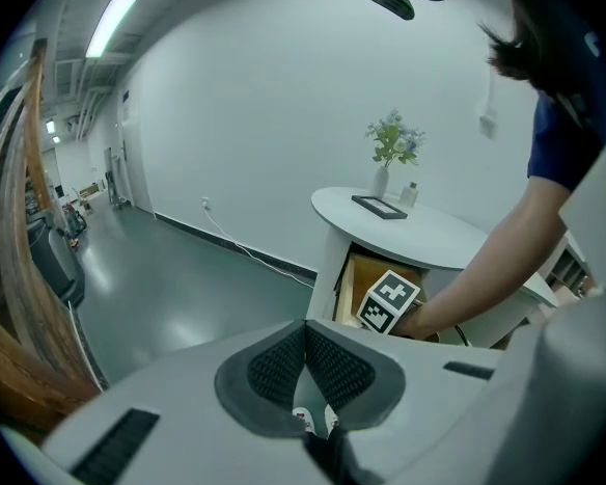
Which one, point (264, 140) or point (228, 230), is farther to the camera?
point (228, 230)

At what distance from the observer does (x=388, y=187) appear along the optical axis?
2.384 ft

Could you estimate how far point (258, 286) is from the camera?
3.640 ft

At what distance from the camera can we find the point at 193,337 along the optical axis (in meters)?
0.707

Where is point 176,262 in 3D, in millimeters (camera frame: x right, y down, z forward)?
(-1108, 170, 1150)

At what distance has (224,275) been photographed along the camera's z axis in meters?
1.132

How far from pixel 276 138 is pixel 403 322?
98.0 centimetres

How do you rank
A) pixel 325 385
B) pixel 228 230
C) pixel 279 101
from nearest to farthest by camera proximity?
pixel 325 385 → pixel 279 101 → pixel 228 230

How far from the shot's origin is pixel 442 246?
315mm

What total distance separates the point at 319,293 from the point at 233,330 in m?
0.588

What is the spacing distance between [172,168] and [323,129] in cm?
143.8

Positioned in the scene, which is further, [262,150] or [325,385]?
[262,150]

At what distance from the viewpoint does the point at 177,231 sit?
5.019 ft

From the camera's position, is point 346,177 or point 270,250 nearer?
point 346,177

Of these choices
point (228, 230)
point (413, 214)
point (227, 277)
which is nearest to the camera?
point (413, 214)

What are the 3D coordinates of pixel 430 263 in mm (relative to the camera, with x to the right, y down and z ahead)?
(241, 39, 249)

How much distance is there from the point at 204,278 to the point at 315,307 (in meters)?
0.909

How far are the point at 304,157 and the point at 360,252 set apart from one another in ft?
2.028

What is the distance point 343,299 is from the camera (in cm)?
33.7

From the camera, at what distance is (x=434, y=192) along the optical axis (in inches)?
25.54

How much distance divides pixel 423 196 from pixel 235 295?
4.254 ft

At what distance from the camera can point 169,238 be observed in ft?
4.590

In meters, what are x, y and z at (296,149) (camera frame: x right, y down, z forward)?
(-0.036, -0.516, 0.790)
